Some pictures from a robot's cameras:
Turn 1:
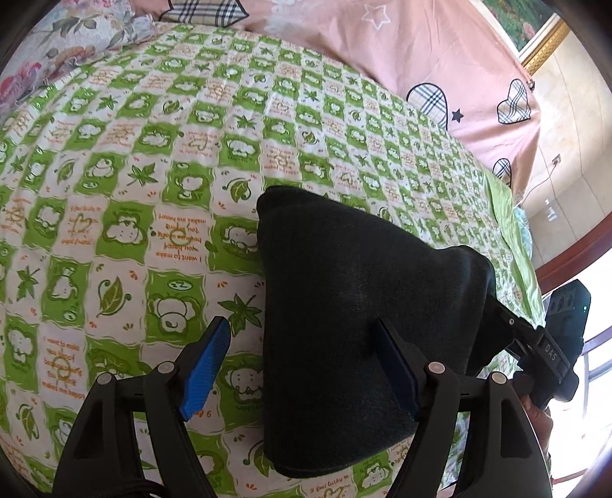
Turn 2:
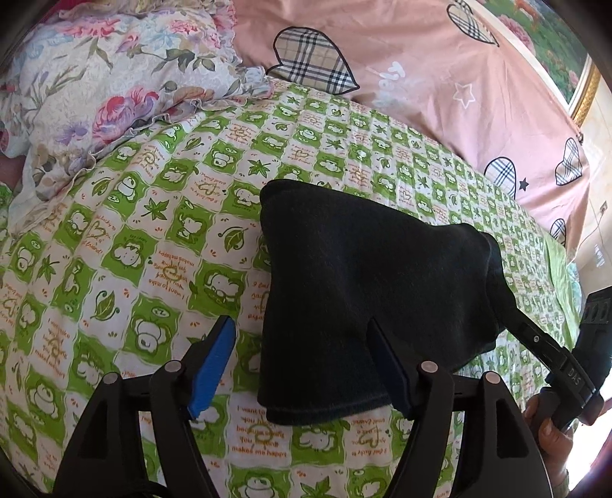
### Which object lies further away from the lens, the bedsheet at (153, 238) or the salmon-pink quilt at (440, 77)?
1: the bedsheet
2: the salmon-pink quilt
2

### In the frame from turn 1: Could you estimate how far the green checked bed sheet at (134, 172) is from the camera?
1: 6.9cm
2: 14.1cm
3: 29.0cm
2

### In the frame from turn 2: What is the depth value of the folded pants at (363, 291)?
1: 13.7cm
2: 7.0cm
1

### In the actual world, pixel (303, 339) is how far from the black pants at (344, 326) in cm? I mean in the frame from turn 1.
2.0cm

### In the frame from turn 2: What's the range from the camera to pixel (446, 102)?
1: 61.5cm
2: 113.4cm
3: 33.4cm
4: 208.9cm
3

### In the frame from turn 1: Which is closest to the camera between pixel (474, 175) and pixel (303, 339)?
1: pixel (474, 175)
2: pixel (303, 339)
2

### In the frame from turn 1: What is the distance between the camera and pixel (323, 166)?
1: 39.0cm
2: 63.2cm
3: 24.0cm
3

